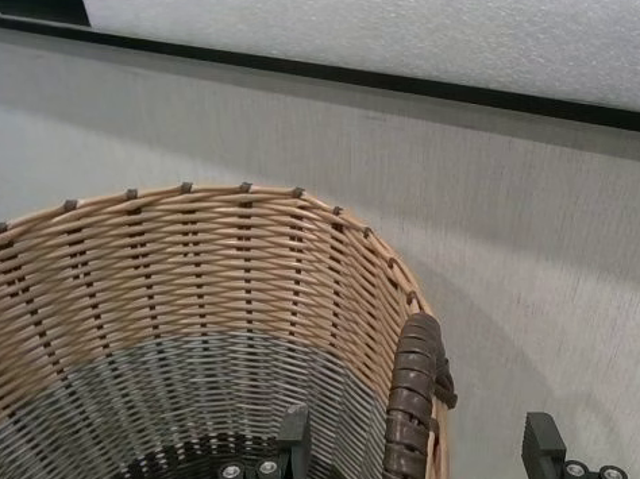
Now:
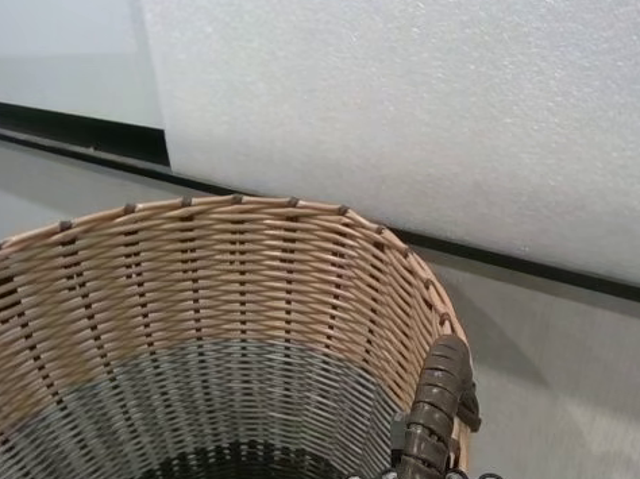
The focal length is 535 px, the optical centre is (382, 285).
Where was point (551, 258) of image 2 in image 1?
[534, 87]
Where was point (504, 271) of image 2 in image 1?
[479, 116]
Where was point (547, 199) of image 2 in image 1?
[531, 9]
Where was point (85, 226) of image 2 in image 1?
moved
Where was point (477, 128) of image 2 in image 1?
out of view
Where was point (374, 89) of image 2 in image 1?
out of view
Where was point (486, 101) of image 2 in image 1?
out of view
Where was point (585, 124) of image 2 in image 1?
out of view
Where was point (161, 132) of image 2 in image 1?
out of view
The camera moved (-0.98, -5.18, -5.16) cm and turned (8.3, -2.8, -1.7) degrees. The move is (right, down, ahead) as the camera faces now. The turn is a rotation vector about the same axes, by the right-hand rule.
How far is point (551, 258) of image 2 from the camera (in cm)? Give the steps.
Match in image 1: (534, 87)
Lens distortion: small
Without the rotation = (534, 87) rotated by (-8.3, 2.8, 1.7) degrees = (560, 174)
Shift in y = 174 - 258 = -84 px
Pixels from centre = 174 - 285 = -111 px
Depth = (focal length * move down - pixels from centre * move ahead) / shift = (535 * (-5.18) - (-111) * (-5.16)) / (-84) = (-2771.3 - 572.76) / (-84) = -3344.06 / (-84) = 39.8 cm
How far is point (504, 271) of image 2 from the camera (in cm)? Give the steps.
Match in image 1: (479, 116)
Lens distortion: small
Without the rotation = (479, 116) rotated by (-8.3, 2.8, 1.7) degrees = (506, 200)
Shift in y = 200 - 271 = -71 px
Pixels from centre = 200 - 285 = -85 px
Depth = (focal length * move down - pixels from centre * move ahead) / shift = (535 * (-5.18) - (-85) * (-5.16)) / (-71) = (-2771.3 - 438.6) / (-71) = -3209.9 / (-71) = 45.2 cm
